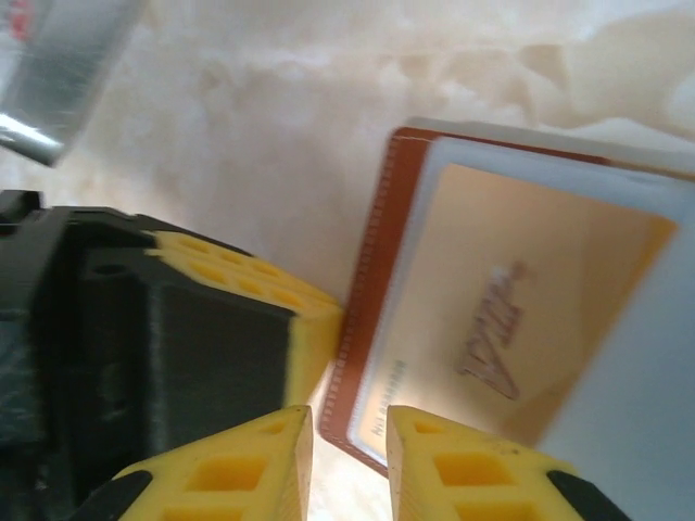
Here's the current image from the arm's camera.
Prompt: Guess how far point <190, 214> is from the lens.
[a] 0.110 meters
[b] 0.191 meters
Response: b

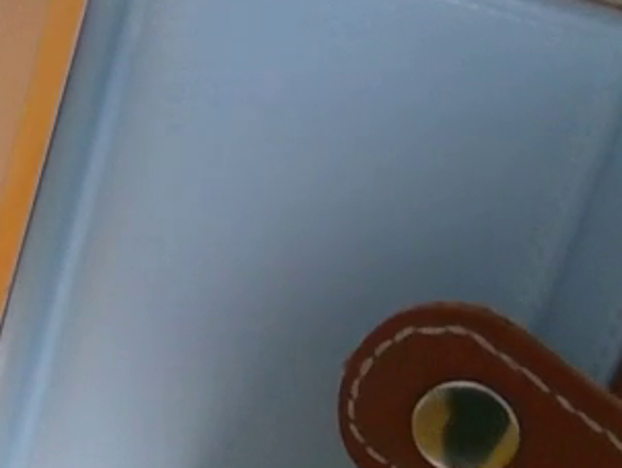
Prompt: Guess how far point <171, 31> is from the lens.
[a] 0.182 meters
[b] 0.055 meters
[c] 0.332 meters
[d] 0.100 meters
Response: d

